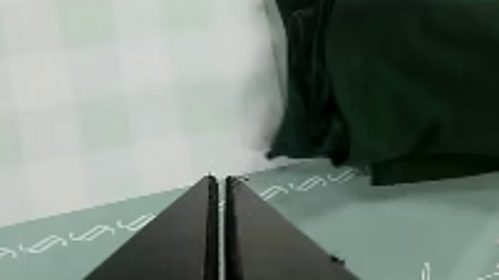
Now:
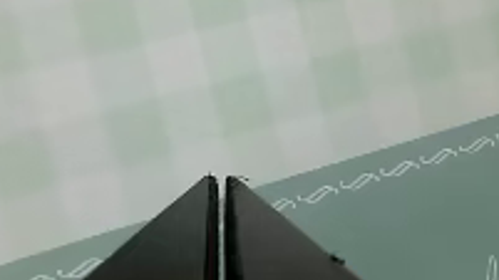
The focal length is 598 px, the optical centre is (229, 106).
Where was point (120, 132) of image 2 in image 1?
[88, 120]
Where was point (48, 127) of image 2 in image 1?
[21, 110]
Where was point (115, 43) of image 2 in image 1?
[90, 38]
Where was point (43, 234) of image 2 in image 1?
[8, 209]
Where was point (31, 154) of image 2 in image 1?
[3, 134]
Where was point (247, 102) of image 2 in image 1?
[208, 103]
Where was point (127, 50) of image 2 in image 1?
[101, 46]
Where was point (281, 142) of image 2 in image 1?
[237, 142]
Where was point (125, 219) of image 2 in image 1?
[86, 201]
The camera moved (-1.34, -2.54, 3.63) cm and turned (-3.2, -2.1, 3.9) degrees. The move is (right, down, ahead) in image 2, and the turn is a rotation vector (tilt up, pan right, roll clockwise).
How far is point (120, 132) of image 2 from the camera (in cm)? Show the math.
Same point in image 1: (88, 120)
Lens distortion: small
With the camera's turn undone = (88, 120) rotated by (3.2, 2.1, -3.9) degrees = (111, 95)
Shift in y = 95 - 132 = -37 px
Pixels from centre = 95 - 106 = -11 px
Depth = (focal length * move down - pixels from centre * move ahead) / shift = (598 * (-2.54) - (-11) * 3.63) / (-37) = (-1518.92 - (-39.93)) / (-37) = -1478.99 / (-37) = 40.0 cm
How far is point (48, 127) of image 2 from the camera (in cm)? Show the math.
Same point in image 1: (21, 110)
Lens distortion: small
With the camera's turn undone = (21, 110) rotated by (3.2, 2.1, -3.9) degrees = (45, 90)
Shift in y = 90 - 127 = -37 px
Pixels from centre = 90 - 106 = -16 px
Depth = (focal length * move down - pixels from centre * move ahead) / shift = (598 * (-2.54) - (-16) * 3.63) / (-37) = (-1518.92 - (-58.08)) / (-37) = -1460.84 / (-37) = 39.5 cm
